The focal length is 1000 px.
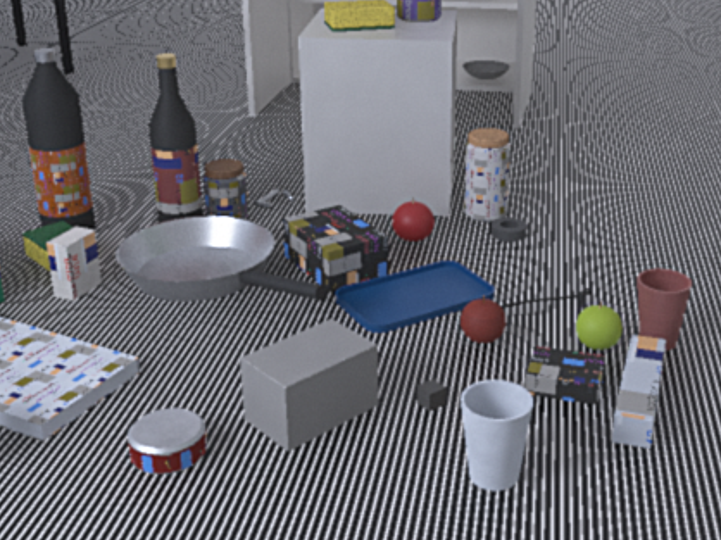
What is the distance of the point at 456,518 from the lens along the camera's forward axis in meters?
1.06

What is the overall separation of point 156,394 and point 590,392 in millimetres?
541

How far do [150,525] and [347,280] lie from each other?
22.01 inches

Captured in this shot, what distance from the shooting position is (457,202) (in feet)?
6.03

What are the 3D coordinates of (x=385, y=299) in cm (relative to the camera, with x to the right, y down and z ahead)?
(3.8, 4.3, 149.8)

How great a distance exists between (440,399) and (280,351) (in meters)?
0.21

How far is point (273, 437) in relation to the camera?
3.918 ft

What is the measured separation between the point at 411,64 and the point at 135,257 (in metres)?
0.55

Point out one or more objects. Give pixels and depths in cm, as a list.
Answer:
- box (309,383): 116.2 cm
- book (28,375): 129.9 cm

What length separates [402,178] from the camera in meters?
1.76

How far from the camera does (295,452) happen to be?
3.856ft

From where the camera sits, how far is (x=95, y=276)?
155.8 centimetres

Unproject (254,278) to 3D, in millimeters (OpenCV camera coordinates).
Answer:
(-152, 12, 1476)

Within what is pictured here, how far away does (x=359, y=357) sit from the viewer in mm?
1204

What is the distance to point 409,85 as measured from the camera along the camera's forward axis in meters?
1.68
